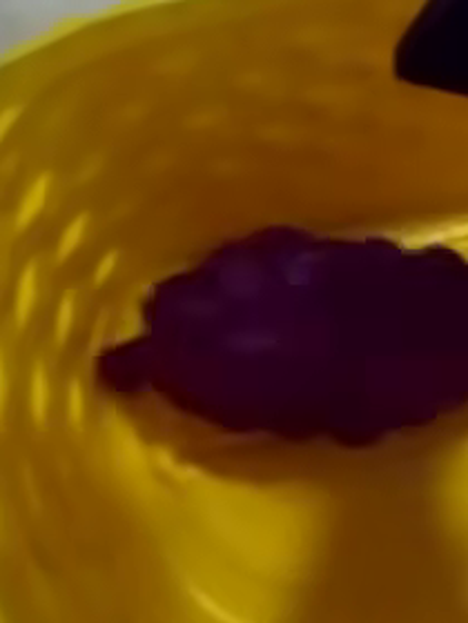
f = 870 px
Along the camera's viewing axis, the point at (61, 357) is 24.5 centimetres out.
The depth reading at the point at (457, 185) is 26.3 centimetres.
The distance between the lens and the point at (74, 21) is 17.6 centimetres.
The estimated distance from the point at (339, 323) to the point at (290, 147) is 5.1 centimetres.
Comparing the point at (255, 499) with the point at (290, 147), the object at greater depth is the point at (255, 499).
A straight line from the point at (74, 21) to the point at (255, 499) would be 16.0 centimetres long.
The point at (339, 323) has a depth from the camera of 22.7 centimetres.
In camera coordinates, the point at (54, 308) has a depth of 23.9 centimetres.
